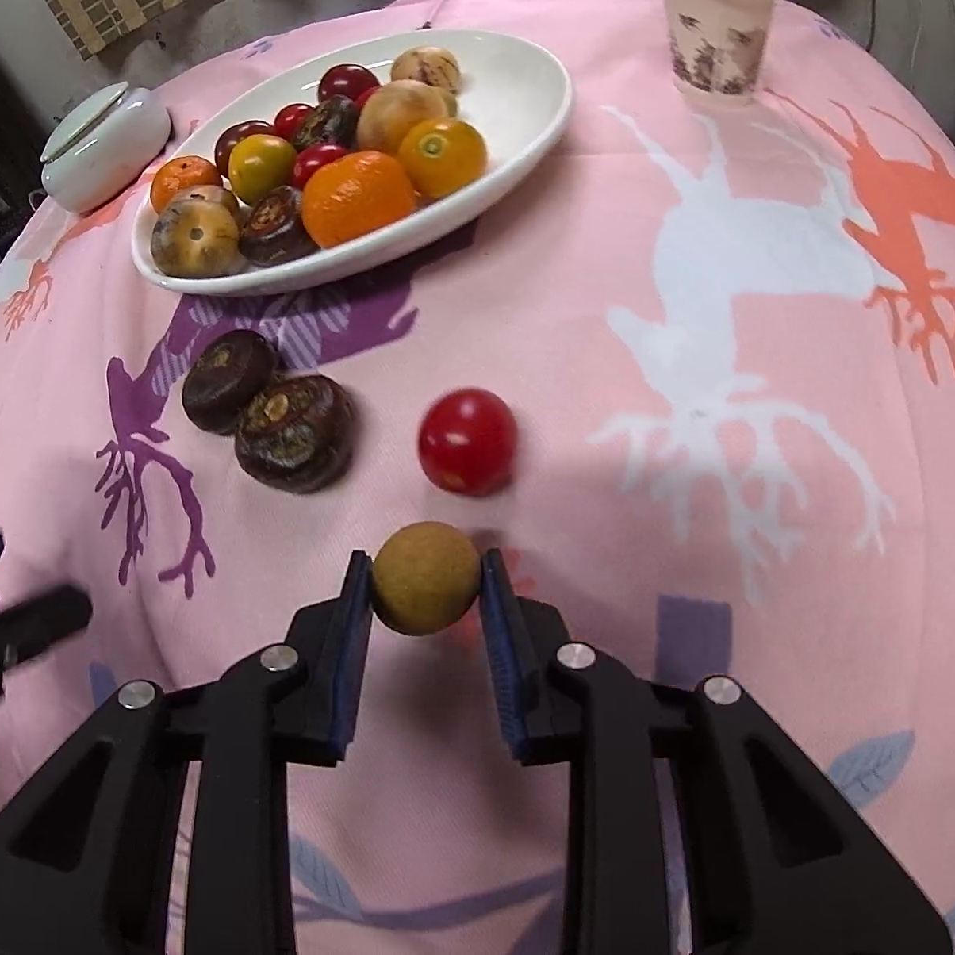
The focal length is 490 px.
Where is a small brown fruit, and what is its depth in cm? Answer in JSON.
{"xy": [424, 577], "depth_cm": 10.7}
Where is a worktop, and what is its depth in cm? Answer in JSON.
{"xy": [712, 479], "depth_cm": 13.1}
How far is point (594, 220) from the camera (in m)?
0.18
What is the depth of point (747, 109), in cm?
18.5
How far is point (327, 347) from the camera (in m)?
0.19
